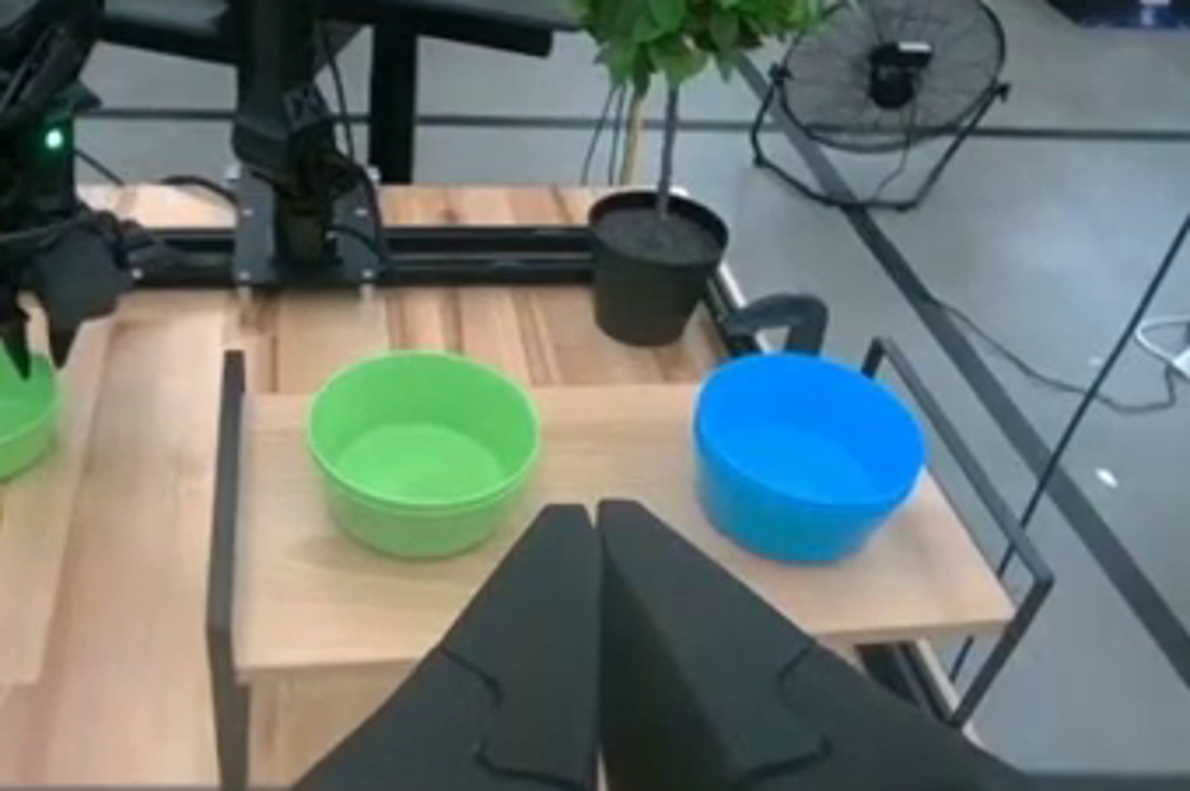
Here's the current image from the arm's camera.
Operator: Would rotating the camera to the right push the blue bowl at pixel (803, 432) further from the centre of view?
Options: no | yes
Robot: no
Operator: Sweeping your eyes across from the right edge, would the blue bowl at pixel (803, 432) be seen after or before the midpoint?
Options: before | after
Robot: before
